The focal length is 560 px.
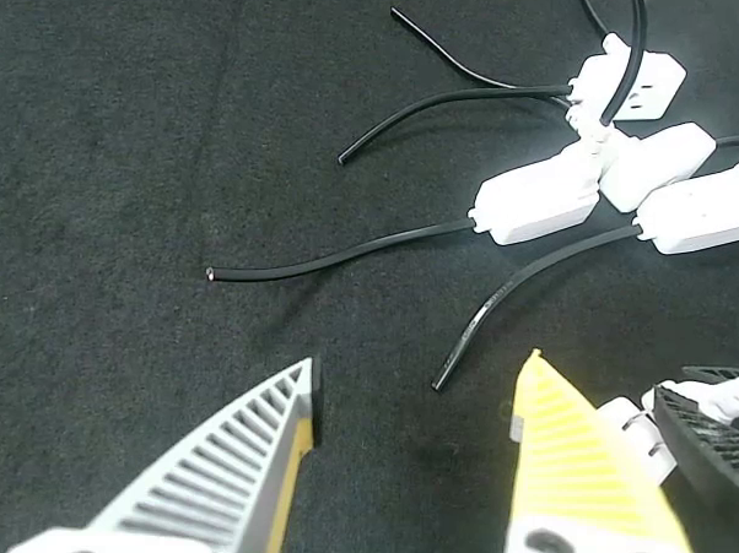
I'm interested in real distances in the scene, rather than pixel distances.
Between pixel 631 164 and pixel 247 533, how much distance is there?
0.790 feet

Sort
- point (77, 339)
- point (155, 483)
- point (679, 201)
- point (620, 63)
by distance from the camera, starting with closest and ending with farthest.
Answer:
point (155, 483) < point (77, 339) < point (679, 201) < point (620, 63)

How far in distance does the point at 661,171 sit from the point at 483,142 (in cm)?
8.1

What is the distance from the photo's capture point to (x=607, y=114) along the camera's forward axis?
0.218m

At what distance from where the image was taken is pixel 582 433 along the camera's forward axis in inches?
4.07

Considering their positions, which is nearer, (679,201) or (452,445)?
(452,445)

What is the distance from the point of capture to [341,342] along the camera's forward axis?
0.229 meters

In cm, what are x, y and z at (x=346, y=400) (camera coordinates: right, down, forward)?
(-0.9, 4.9, 21.8)

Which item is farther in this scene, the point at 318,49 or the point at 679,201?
the point at 318,49

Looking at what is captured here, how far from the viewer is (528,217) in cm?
24.6

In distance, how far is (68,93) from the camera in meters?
0.274

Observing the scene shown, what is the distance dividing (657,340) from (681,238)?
4.7cm

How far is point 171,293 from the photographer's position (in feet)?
0.758

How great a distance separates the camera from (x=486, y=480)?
0.210 meters

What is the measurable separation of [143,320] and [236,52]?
0.159 m

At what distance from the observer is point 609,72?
28.0cm

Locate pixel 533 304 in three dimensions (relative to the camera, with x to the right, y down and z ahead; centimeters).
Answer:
(7.1, 1.2, 24.5)

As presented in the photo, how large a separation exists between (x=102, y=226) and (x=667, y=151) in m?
0.255

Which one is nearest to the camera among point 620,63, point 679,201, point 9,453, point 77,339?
point 9,453

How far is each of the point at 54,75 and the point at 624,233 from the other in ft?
0.946

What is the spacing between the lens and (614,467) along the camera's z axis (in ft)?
0.305

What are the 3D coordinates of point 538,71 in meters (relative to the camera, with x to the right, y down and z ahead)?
(0.093, -0.113, 0.312)

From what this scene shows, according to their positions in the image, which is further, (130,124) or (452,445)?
(130,124)
